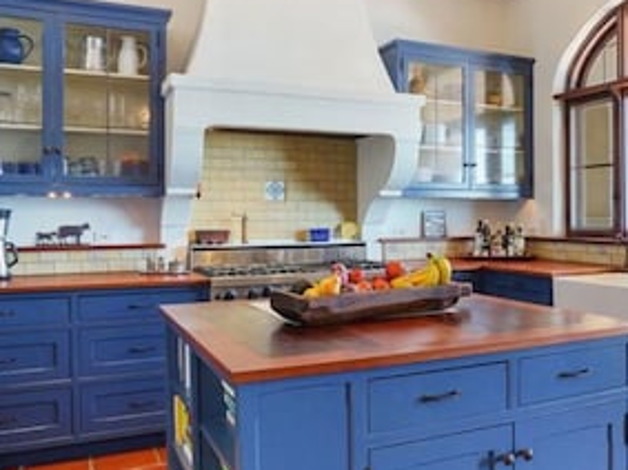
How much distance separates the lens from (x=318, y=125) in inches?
169

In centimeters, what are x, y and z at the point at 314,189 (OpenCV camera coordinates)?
(3, -32, 482)

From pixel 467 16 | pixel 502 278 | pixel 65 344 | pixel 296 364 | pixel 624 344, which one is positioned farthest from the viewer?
pixel 467 16

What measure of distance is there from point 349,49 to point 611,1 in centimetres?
175

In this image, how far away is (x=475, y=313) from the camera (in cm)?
226

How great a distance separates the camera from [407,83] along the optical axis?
4.68 metres

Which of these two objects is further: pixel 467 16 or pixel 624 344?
pixel 467 16

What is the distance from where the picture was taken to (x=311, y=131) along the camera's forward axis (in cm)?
442

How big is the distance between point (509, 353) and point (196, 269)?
2.77 meters

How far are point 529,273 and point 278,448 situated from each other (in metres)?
2.91

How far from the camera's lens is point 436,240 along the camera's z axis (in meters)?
5.10

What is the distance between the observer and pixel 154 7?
4.30 meters

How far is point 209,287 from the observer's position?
3.90 m

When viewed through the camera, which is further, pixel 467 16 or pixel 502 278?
pixel 467 16

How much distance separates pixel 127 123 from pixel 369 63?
1.53 m

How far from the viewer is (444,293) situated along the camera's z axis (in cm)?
221

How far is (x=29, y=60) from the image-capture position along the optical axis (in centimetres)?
404

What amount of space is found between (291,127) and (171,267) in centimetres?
113

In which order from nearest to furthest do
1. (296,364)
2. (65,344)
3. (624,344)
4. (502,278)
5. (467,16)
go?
(296,364) → (624,344) → (65,344) → (502,278) → (467,16)

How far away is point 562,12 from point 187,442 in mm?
3915

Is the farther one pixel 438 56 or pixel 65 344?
pixel 438 56

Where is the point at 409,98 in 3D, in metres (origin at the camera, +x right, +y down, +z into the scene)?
(0.64, -0.89, 4.42)

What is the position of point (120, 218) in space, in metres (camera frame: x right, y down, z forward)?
(-1.14, -0.10, 4.44)
